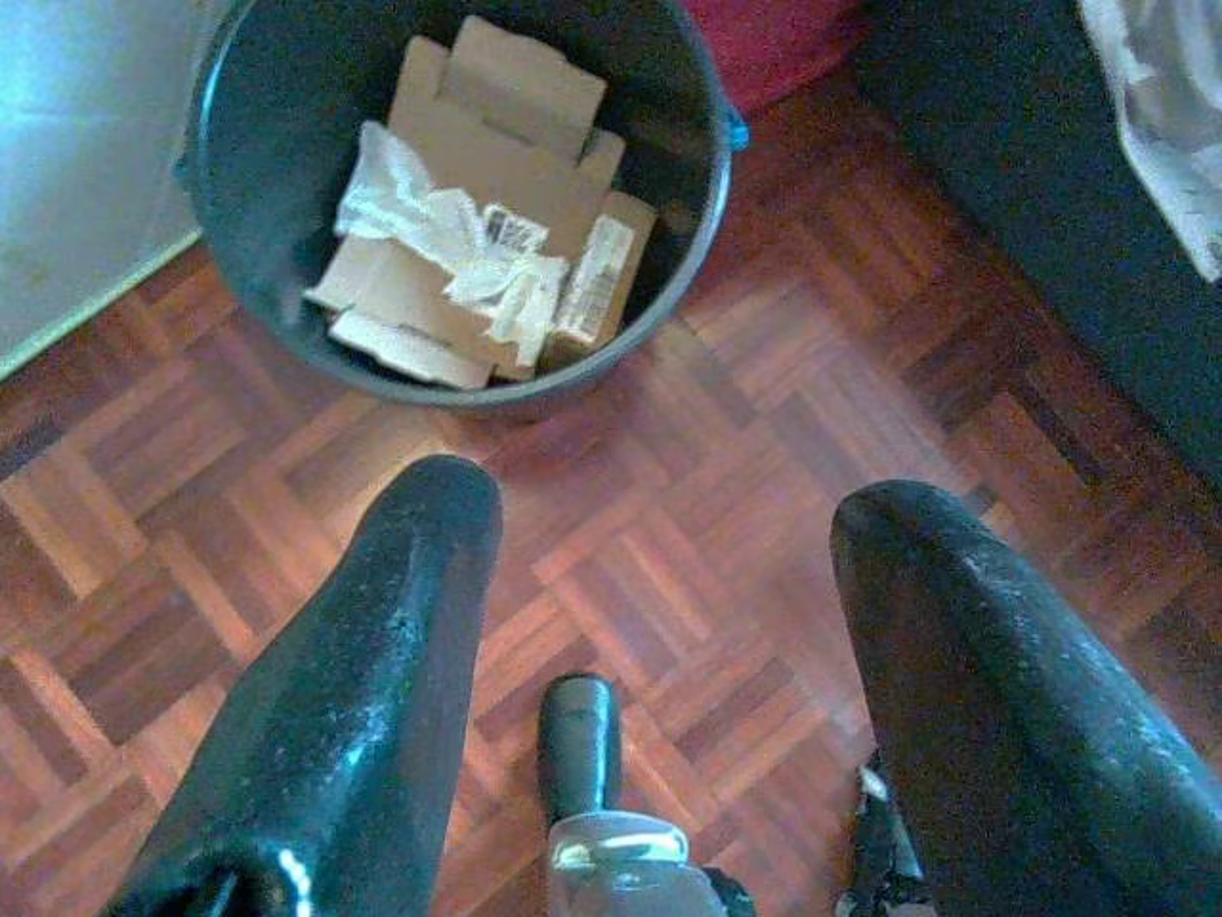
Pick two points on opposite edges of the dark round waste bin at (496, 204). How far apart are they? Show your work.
True span ≈ 28.2 cm
Edges: (193, 204), (722, 204)
Span in the image = 722 − 193 = 529 px
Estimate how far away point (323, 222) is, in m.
0.540
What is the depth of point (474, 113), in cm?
54.2
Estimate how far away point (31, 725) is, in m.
0.647
